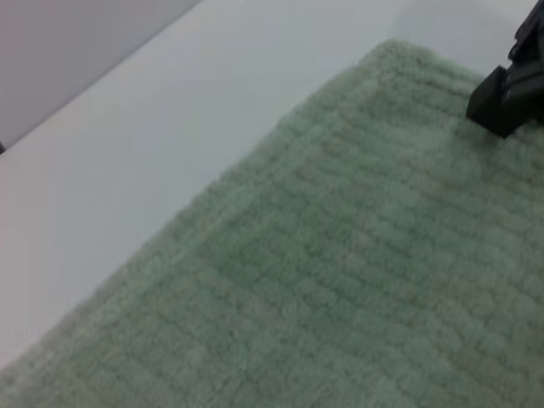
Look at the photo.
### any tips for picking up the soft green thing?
pinch it gently near an edge or corner and lift slowly so it doesn't bunch up.

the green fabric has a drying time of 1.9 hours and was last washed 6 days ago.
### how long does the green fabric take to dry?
1.9 hours

### Say whether point (349, 330) is located less than 30 cm from the camera that shot this. (Y/N)
Y

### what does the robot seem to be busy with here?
handling or spreading a towel

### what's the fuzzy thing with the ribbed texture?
a green towel or cloth

### How long would a straight line from the white table at pixel (133, 144) to point (153, 391) be? Use centimetres. A rough figure will do. Digits only.
13

